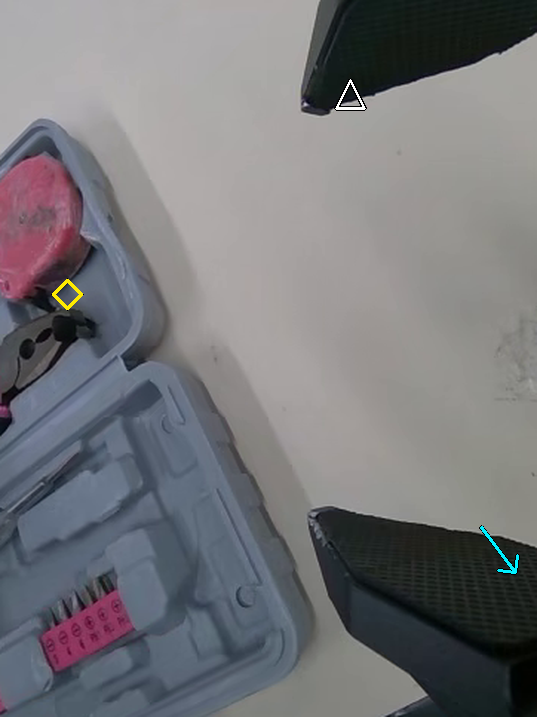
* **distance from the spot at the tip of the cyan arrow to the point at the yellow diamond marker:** 23 cm
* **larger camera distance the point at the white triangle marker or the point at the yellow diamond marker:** the point at the yellow diamond marker
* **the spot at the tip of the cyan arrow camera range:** 7 cm
